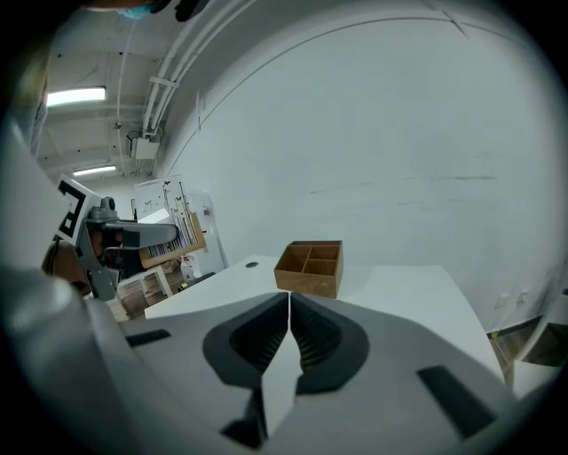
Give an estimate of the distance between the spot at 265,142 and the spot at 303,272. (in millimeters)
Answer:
Somewhere around 802 millimeters.
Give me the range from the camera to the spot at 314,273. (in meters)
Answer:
0.397 meters or so.
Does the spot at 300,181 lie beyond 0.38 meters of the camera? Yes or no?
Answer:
yes
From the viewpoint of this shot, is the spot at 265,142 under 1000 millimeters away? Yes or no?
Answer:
yes
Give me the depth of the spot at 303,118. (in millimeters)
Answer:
611 millimeters or so.
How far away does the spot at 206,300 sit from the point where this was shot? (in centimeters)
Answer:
38.3 centimeters from the camera.
